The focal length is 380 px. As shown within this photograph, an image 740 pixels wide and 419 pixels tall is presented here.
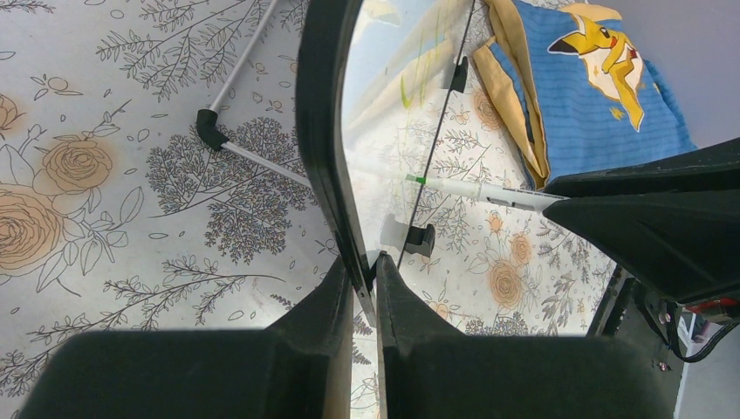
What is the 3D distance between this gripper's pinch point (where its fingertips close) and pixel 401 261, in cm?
12.8

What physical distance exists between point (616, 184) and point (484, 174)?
0.168 meters

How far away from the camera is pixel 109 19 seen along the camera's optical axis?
0.689 feet

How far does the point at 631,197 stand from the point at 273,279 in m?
0.190

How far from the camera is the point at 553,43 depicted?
17.37 inches

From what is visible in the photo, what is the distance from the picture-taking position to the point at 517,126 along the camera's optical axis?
0.366 m

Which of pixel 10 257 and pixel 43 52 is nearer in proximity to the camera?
pixel 10 257

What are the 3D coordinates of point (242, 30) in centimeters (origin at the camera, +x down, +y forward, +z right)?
(-12.3, 25.2, -8.8)

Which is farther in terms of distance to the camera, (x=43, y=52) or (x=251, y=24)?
(x=251, y=24)

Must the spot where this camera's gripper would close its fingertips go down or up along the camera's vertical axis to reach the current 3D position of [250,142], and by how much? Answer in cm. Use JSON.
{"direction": "up", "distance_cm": 6.3}

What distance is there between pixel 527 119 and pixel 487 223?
0.406ft

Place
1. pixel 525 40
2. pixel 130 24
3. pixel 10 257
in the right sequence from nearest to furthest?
pixel 10 257 → pixel 130 24 → pixel 525 40

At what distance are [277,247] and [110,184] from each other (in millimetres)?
92

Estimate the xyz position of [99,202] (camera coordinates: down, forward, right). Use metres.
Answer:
(-0.005, 0.186, -0.137)

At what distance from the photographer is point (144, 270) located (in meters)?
0.189

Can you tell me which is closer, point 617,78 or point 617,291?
point 617,291

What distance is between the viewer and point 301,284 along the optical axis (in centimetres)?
23.0

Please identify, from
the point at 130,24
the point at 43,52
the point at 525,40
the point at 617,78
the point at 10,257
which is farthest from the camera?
the point at 617,78

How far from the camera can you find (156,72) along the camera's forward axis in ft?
0.709

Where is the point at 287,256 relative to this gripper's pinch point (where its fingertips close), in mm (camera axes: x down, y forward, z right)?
(8, 81, -50)

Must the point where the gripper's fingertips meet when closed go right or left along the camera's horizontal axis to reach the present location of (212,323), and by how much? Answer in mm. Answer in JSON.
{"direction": "left", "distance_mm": 83}

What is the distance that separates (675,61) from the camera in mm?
608

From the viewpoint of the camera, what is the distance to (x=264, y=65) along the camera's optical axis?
0.254 meters

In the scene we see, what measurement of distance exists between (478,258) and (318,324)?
0.257 meters

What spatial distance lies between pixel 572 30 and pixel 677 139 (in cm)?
30.5

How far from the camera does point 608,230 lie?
18.1 cm

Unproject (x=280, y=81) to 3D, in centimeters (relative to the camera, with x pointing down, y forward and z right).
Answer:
(-9.1, 25.8, -6.3)
